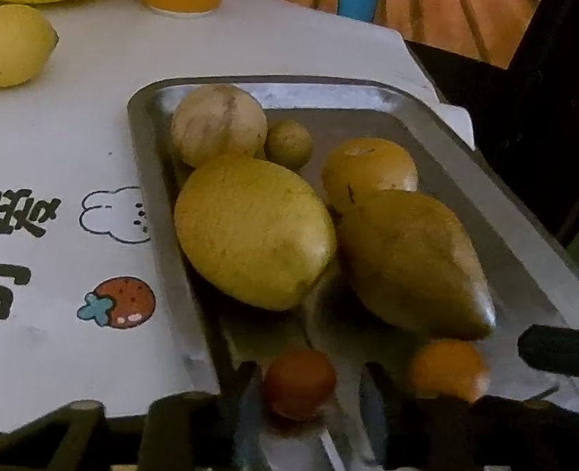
(1) What's the spatial distance between the surface at (320, 239) and the surface at (36, 149), in cm?
Solution: 16.5 centimetres
(2) Is the distance from the camera to the surface at (482, 228) greater than the distance to the surface at (489, 351)?
Solution: yes
(3) Say the depth of the surface at (36, 149). (Unit: cm)
Solution: 24.0 centimetres
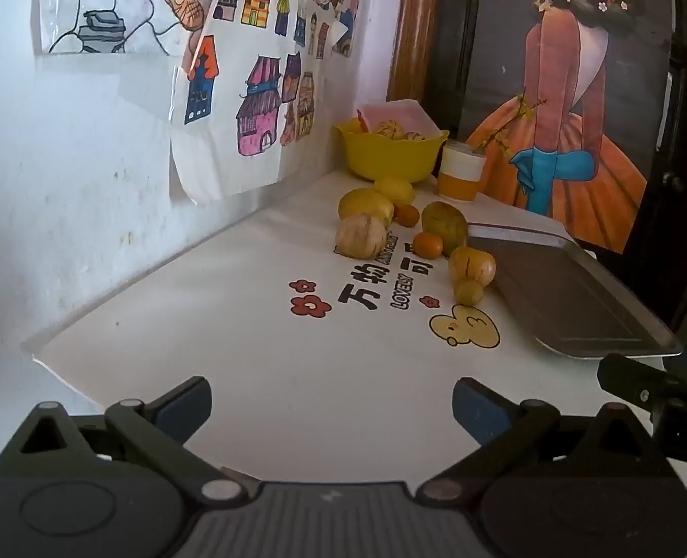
(4) What's the spatial distance between the surface at (470, 205) and the surface at (267, 28), in cm?
Solution: 46.7 centimetres
(5) Is the distance from the camera to the surface at (66, 168) greater than the distance to the surface at (263, 222)?
Solution: no
(6) Say the depth of the surface at (267, 28). (Unit: cm)
Solution: 31.4 centimetres
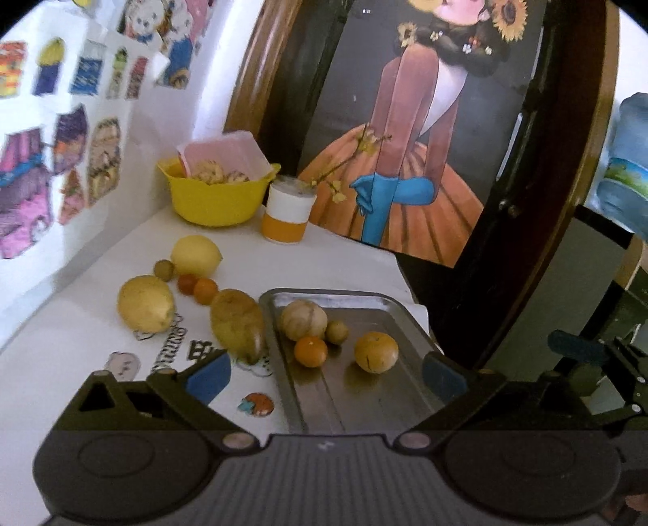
(7) What's the spatial distance between the surface at (345, 215) and the surface at (114, 353), in cm?
Solution: 73.3 centimetres
(8) Is the distance from the camera to the surface at (474, 193) greater than the distance to the surface at (140, 286)?
Solution: yes
(9) Say the depth of the surface at (459, 227). (Unit: cm)
Solution: 88.0 centimetres
